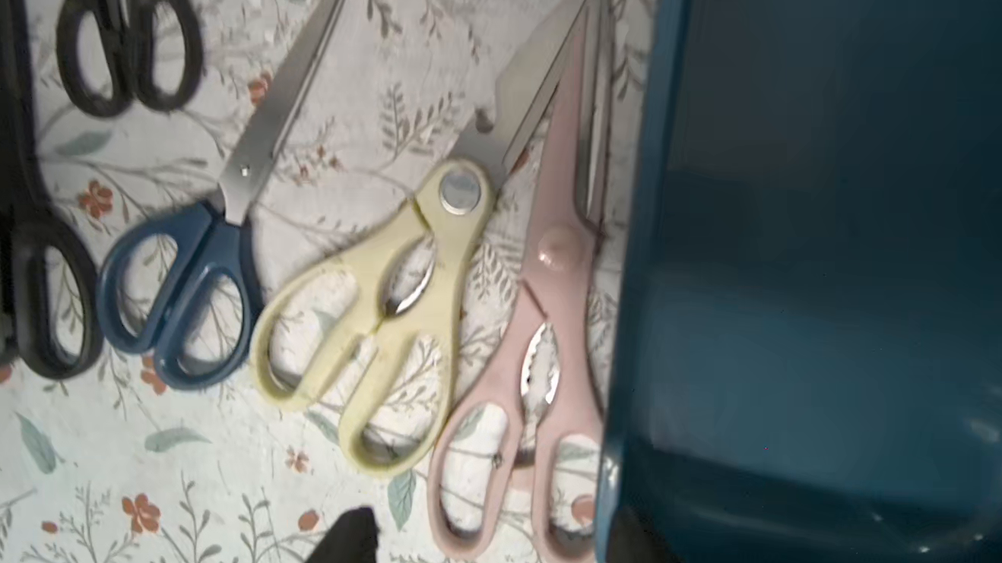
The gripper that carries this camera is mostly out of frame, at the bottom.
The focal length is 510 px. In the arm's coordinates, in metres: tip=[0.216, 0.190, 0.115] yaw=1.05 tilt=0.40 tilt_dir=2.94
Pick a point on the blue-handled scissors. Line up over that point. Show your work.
Blue-handled scissors: pixel (207, 228)
Going straight down, the gripper lands at: (535, 360)
Error right in the picture ≈ -0.133 m
Error up in the picture ≈ 0.046 m
Picture right, in the arm's axes = (cos(yaw), sin(yaw)) = (cos(1.05), sin(1.05)) = (0.498, 0.867)
Picture up, in the arm's axes = (-sin(yaw), cos(yaw)) = (-0.867, 0.498)
Move = error right · picture right + error up · picture up = -0.133 · (0.498, 0.867) + 0.046 · (-0.867, 0.498) = (-0.106, -0.092) m
Goal = tip + move = (0.216, 0.190) + (-0.106, -0.092) = (0.110, 0.098) m
Length of the move = √((-0.106)² + (-0.092)²) = 0.140 m
Lined up before the move (within 0.02 m)? 0.140 ≥ 0.02, so no
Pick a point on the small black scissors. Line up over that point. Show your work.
Small black scissors: pixel (20, 228)
Going straight down, the gripper lands at: (535, 360)
Error right in the picture ≈ -0.222 m
Error up in the picture ≈ 0.044 m
Picture right, in the arm's axes = (cos(yaw), sin(yaw)) = (cos(1.05), sin(1.05)) = (0.498, 0.867)
Picture up, in the arm's axes = (-sin(yaw), cos(yaw)) = (-0.867, 0.498)
Move = error right · picture right + error up · picture up = -0.222 · (0.498, 0.867) + 0.044 · (-0.867, 0.498) = (-0.149, -0.171) m
Goal = tip + move = (0.216, 0.190) + (-0.149, -0.171) = (0.067, 0.019) m
Length of the move = √((-0.149)² + (-0.171)²) = 0.227 m
Lined up before the move (within 0.02 m)? 0.227 ≥ 0.02, so no
